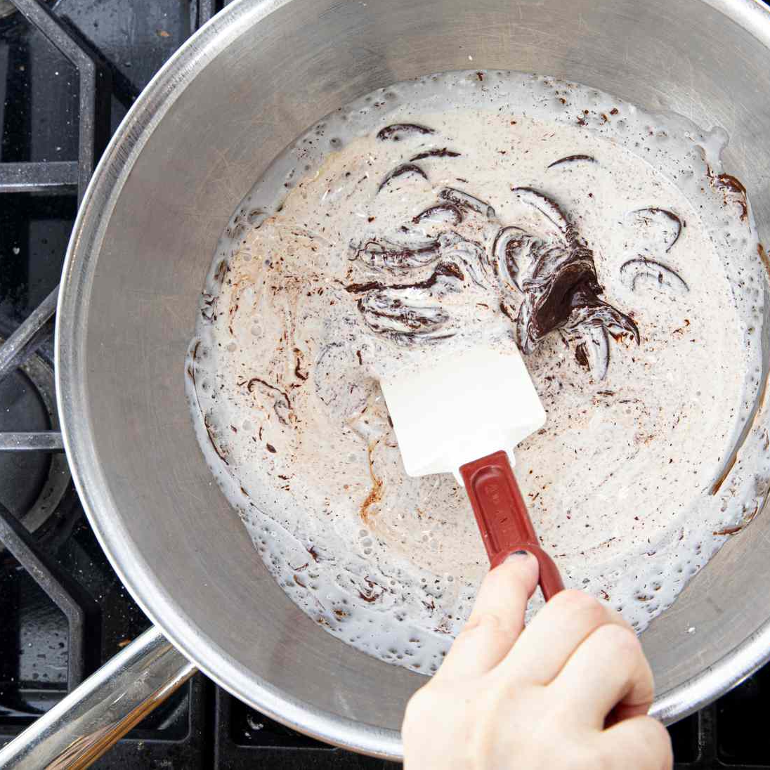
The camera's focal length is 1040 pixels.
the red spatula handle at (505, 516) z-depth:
38.3 cm
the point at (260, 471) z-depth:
45.0 cm
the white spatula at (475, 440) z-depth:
41.2 cm
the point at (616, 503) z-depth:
44.9 cm
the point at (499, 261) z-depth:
45.8 cm
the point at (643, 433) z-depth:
44.9 cm
